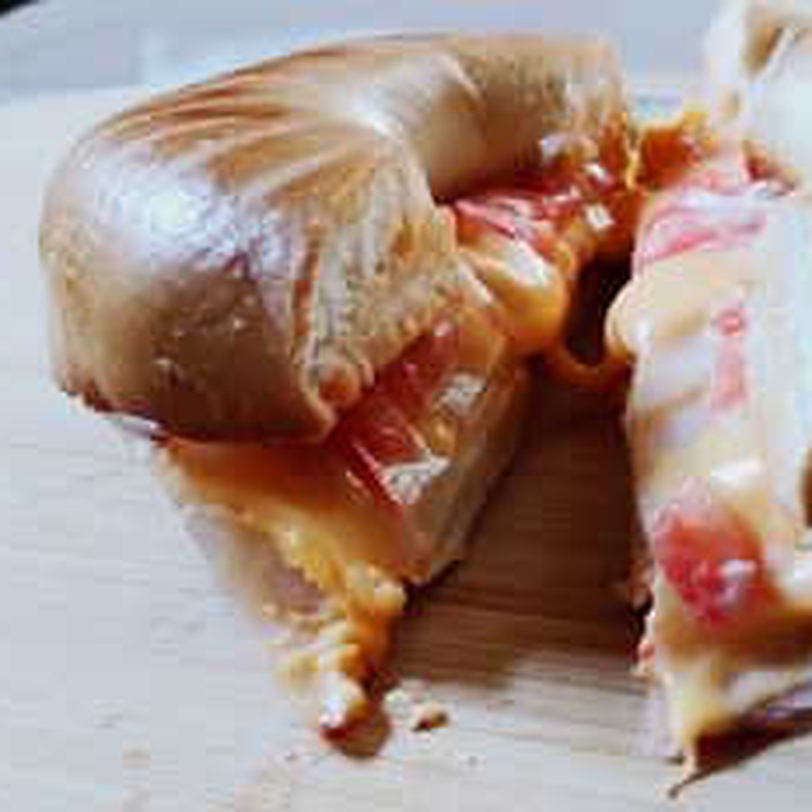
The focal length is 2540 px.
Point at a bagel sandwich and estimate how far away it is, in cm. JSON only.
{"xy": [334, 309], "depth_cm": 36.6}
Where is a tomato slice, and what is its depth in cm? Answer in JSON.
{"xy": [708, 554], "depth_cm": 34.2}
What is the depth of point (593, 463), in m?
0.40
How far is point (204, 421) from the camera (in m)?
0.36
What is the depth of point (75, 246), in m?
0.37
